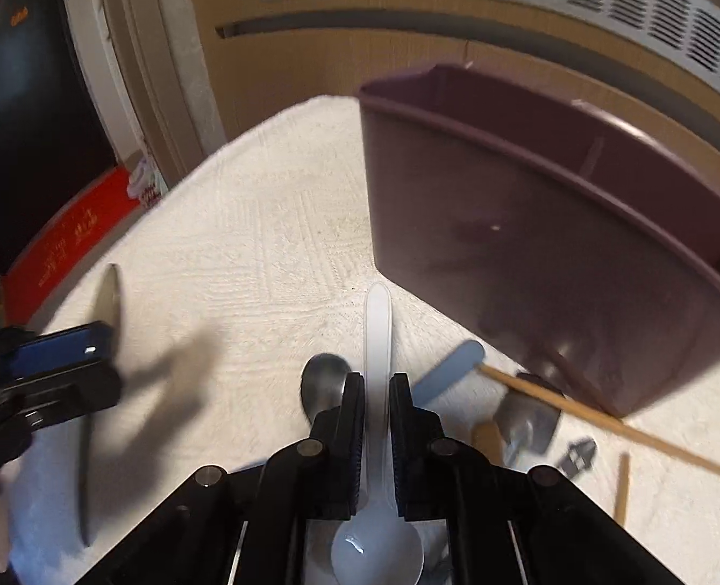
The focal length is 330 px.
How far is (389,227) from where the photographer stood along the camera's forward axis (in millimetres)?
145

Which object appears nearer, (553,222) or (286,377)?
(553,222)

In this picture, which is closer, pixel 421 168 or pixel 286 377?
pixel 421 168

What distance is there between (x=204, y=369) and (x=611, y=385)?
19.5 cm

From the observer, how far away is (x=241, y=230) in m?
0.214

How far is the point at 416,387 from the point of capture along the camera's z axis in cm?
13.8

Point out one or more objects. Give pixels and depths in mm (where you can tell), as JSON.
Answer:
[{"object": "white plastic spoon", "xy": [377, 476]}, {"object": "maroon divided utensil holder", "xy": [556, 234], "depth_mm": 89}, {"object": "blue handle", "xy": [446, 371], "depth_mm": 141}, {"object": "metal spoon", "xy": [323, 379], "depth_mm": 143}, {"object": "desk", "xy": [250, 234], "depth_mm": 211}]

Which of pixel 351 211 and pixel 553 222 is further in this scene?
pixel 351 211

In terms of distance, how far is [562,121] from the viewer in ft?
0.386

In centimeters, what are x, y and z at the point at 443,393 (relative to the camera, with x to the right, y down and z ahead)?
(3.6, 4.4, 13.7)

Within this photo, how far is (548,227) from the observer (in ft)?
0.295

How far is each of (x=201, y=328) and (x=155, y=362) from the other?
0.115 ft

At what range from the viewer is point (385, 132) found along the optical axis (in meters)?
0.106

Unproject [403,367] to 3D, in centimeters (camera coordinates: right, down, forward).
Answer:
(2.0, 3.4, 14.8)

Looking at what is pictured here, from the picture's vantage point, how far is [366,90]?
102 mm

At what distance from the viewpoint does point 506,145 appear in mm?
81

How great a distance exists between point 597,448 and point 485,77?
18.3 cm

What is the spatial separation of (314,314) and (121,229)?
1.413 meters
